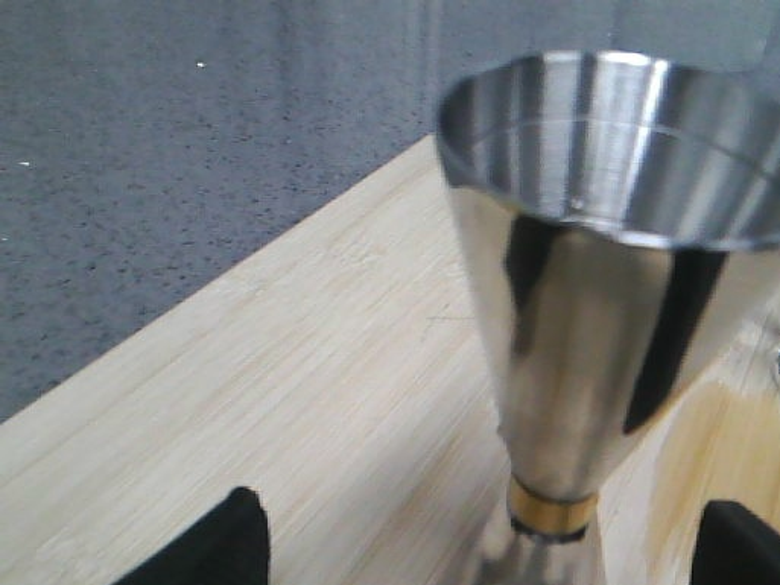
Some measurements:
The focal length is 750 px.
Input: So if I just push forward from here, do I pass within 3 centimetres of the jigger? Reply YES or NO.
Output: NO.
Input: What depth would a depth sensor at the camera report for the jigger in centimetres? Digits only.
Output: 10.4
